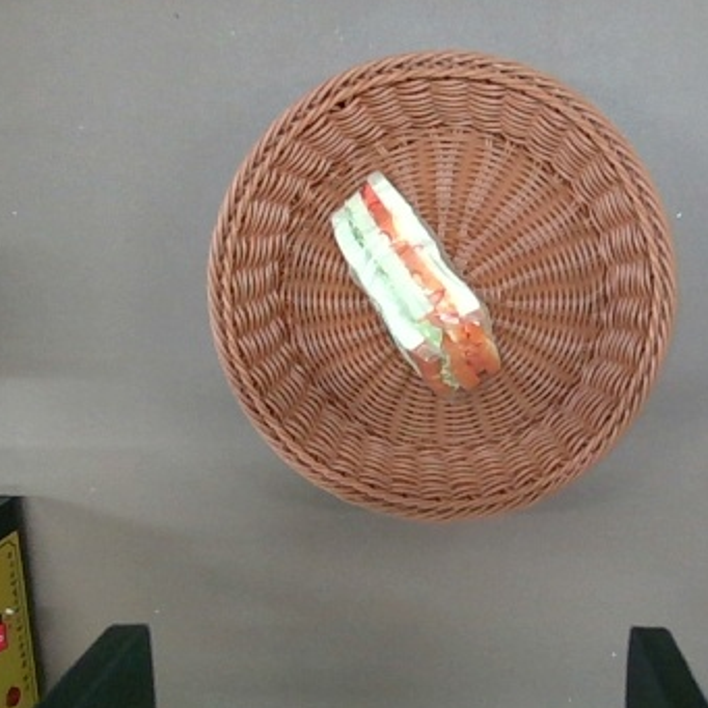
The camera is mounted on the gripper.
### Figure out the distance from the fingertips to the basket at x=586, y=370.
About 40.0 centimeters.

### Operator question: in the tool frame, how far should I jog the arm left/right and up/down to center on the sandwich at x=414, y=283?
Go 1.0 centimeters left and 5.8 centimeters up.

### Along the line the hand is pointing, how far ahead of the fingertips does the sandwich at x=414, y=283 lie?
Around 30.0 centimeters to go.

